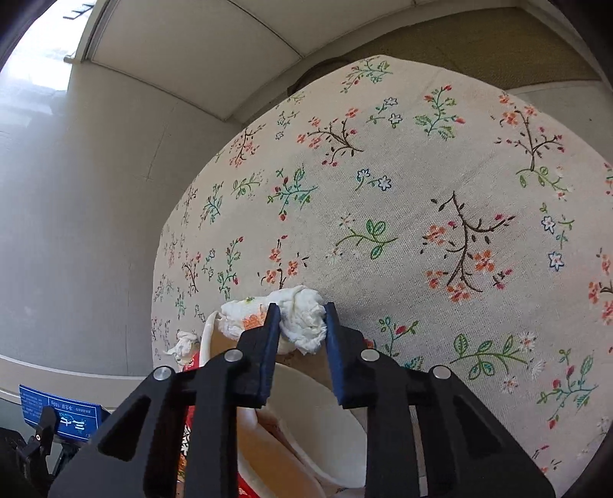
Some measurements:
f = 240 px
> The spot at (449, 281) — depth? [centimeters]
9.7 cm
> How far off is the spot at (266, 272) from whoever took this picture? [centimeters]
17.0 cm
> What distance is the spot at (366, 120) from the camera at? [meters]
0.139 m
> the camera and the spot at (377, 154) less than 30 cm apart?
yes
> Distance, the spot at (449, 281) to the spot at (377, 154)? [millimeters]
86 mm
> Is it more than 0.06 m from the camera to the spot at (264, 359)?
yes
